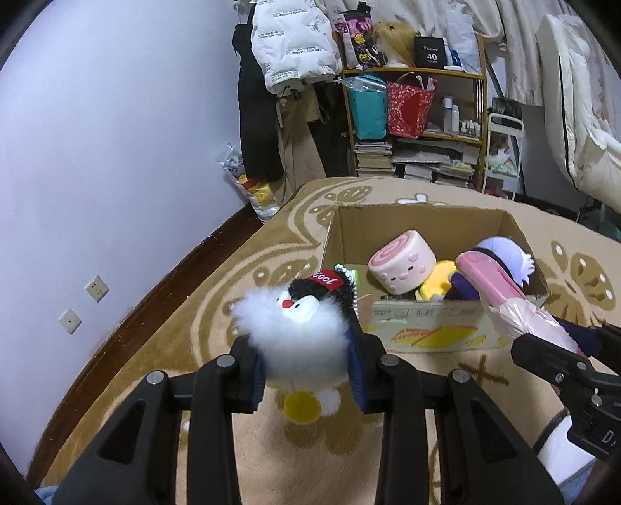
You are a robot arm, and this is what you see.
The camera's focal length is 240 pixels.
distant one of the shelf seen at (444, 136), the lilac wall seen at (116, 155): The shelf
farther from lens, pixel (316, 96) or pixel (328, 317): Pixel (316, 96)
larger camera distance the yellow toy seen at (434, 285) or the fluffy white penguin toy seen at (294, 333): The yellow toy
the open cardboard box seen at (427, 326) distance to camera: 197 mm
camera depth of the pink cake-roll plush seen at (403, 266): 261 mm
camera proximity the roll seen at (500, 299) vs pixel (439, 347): The roll seen at (500, 299)
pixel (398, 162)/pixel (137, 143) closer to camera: Pixel (137, 143)
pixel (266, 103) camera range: 911 mm
